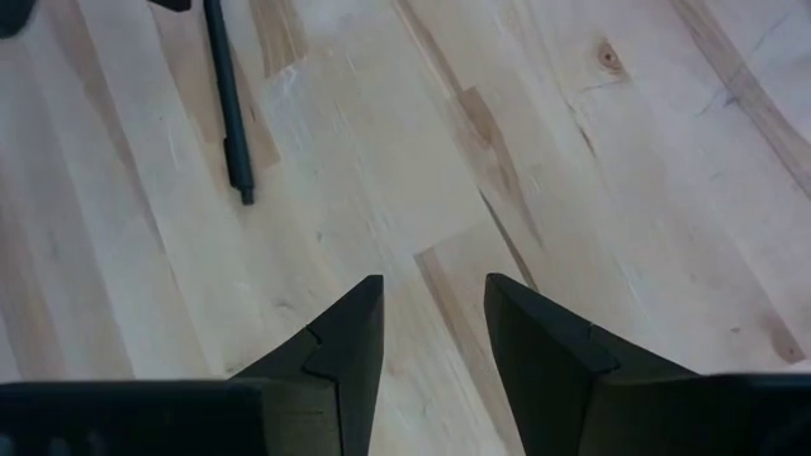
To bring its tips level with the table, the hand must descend 0.09 meters.
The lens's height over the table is 0.20 meters.
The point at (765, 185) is 0.00 meters above the table.
